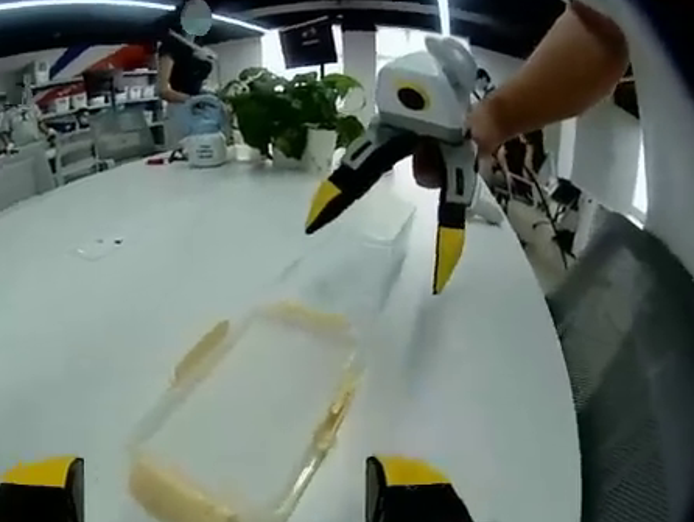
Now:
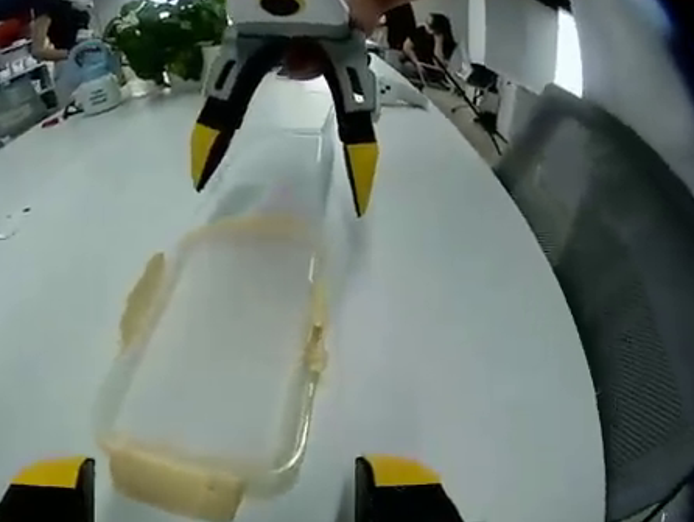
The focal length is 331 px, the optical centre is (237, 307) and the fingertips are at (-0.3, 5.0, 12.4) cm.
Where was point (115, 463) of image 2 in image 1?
[136, 473]
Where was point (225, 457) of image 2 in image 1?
[226, 493]
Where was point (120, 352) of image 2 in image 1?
[168, 390]
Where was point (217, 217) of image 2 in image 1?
[284, 300]
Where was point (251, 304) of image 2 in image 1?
[288, 381]
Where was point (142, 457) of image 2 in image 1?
[158, 474]
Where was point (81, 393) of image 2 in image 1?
[125, 412]
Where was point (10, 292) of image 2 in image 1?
[83, 308]
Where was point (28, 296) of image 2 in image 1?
[100, 318]
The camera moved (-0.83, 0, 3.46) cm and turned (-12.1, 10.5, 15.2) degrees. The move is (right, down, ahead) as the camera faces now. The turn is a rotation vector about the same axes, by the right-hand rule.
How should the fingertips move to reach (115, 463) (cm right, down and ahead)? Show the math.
Match in image 1: (136, 473)
Lens distortion: too large to triangulate
Depth ≈ 13.5 cm
Right of the camera ≈ -5.7 cm
Down from the camera ≈ 7.3 cm
From the fingertips = (right, down, depth) − fingertips = (-5.7, 7.3, 13.5) − (-0.3, 5.0, 12.4) = (-5.4, 2.3, 1.1) cm
Between the fingers? no
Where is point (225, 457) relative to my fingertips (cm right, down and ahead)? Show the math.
Match in image 1: (226, 493)
Lens distortion: too large to triangulate
Depth ≈ 14.3 cm
Right of the camera ≈ -0.5 cm
Down from the camera ≈ 7.0 cm
From the fingertips = (right, down, depth) − fingertips = (-0.5, 7.0, 14.3) − (-0.3, 5.0, 12.4) = (-0.2, 2.0, 1.9) cm
Between the fingers? no
